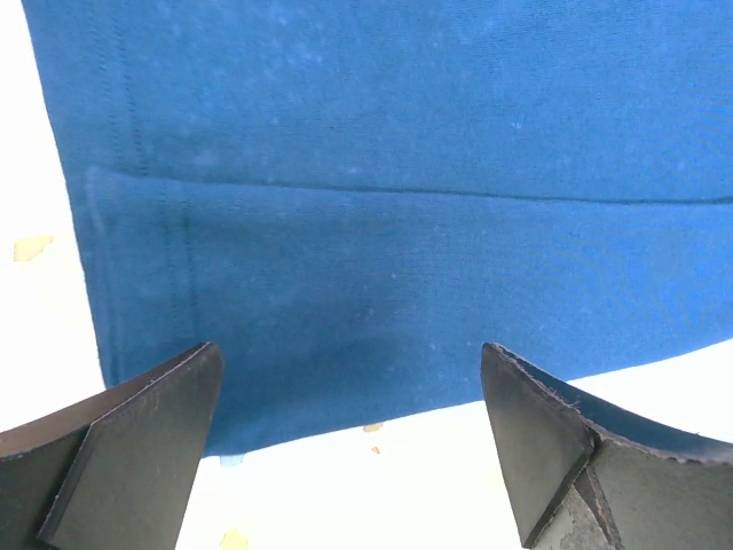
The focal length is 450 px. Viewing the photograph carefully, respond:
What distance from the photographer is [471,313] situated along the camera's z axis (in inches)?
8.08

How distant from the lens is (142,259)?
15.8 centimetres

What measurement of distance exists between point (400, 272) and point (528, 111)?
0.09m

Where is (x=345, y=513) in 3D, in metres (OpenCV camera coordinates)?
(-0.013, 0.108, 0.205)

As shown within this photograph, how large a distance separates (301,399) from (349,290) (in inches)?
1.95

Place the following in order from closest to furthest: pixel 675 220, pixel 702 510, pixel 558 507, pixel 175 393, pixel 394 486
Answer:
pixel 702 510, pixel 558 507, pixel 175 393, pixel 394 486, pixel 675 220

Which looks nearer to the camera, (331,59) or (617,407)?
(617,407)

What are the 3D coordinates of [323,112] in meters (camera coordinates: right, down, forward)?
(-0.019, -0.063, 0.169)

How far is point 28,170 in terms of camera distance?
142 millimetres

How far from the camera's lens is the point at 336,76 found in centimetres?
16.8

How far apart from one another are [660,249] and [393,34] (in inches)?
6.96

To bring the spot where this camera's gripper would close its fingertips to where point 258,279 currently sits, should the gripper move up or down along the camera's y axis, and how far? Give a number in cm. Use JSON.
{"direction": "up", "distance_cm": 2.4}

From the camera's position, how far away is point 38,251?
0.15m

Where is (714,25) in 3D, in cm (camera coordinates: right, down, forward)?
(17.0, -12.6, 22.1)

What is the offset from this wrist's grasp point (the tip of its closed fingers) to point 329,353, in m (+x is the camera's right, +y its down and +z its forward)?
(-0.010, 0.007, 0.038)

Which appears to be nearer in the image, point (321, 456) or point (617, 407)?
point (617, 407)

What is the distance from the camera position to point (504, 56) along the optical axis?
0.617ft

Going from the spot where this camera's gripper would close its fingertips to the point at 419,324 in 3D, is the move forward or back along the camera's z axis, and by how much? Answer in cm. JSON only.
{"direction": "forward", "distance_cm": 4.9}

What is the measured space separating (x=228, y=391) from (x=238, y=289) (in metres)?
0.04

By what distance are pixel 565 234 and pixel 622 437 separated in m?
0.16

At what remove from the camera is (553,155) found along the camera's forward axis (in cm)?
20.5

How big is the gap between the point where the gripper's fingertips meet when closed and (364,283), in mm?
44

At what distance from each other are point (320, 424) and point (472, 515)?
103mm

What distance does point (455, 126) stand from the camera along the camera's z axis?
18.7 cm

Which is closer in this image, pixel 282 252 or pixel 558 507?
pixel 558 507

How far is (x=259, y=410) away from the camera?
0.18m

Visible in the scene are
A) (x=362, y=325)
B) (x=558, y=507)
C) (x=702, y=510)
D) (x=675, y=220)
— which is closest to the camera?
(x=702, y=510)
